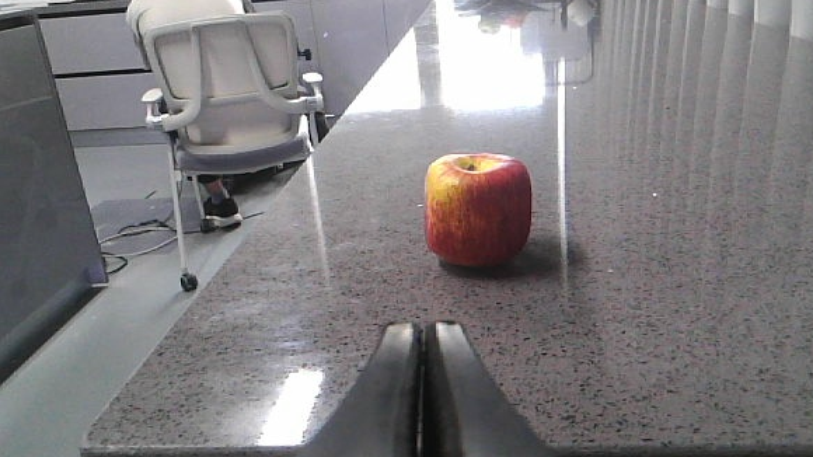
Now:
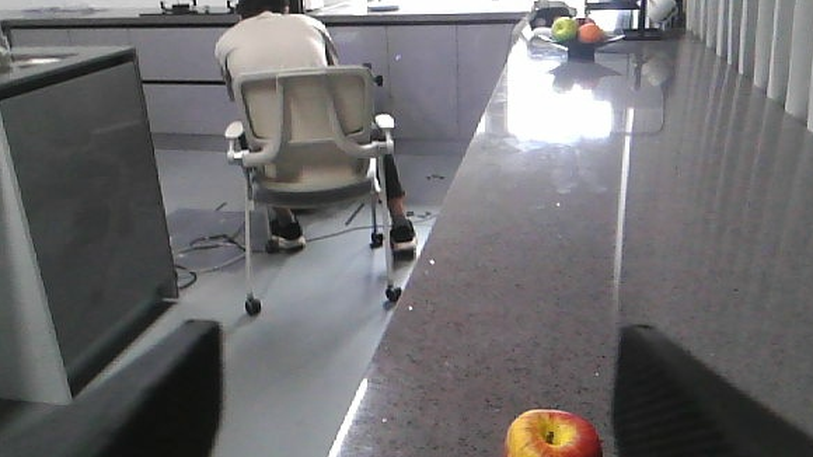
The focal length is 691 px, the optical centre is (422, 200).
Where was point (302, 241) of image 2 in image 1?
[238, 218]
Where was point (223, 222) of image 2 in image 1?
[153, 209]
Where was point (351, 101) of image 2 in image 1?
[273, 52]
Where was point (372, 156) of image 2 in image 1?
[301, 112]
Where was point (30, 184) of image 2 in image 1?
out of view
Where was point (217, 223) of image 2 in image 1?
[147, 210]
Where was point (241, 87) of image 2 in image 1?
[154, 44]
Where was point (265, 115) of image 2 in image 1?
[182, 72]
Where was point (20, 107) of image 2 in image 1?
out of view
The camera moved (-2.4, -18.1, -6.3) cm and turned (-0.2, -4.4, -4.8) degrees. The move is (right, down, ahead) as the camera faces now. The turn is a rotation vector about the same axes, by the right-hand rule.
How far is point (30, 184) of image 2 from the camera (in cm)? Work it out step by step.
Same point in image 1: out of view, so can't triangulate
Depth by eye ≈ 185.6 cm
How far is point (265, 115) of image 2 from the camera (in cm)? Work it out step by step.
Same point in image 1: (182, 72)
Lens distortion: small
With the camera's turn undone = (182, 72) rotated by (0.2, 4.4, 4.8) degrees = (251, 55)
Disparity in y = 55 − 115 = -60 px
Pixels from centre = 55 − 200 = -145 px
Depth = (focal length × move down − pixels from centre × move ahead) / disparity = (691 × (-18.1) − (-145) × (-6.3)) / (-60) = (-12507.1 − 913.5) / (-60) = -13420.6 / (-60) = 223.7 cm
